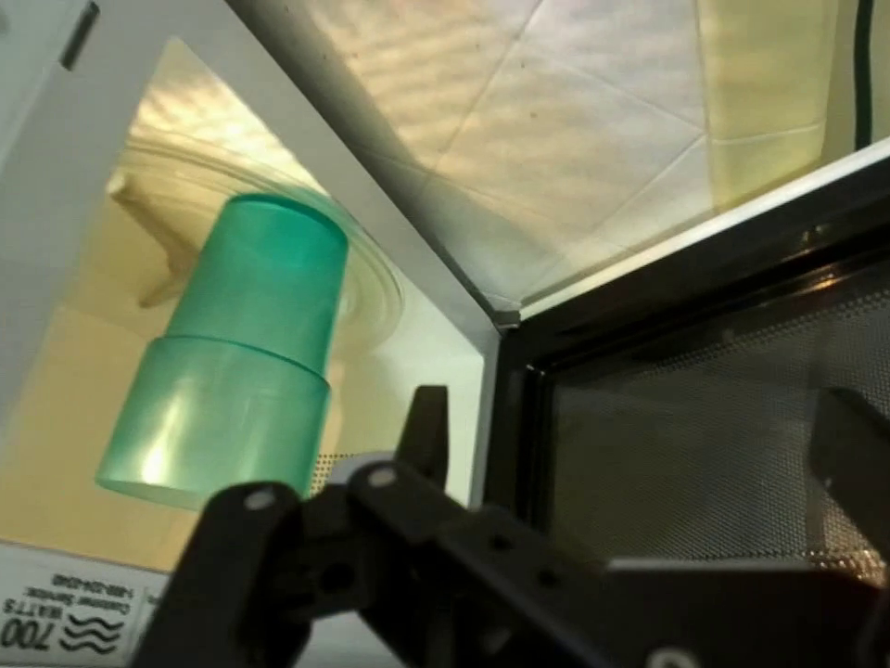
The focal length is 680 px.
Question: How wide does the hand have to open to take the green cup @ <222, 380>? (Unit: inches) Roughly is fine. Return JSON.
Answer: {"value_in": 3}

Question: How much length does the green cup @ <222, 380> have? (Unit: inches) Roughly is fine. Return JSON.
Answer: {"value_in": 6}

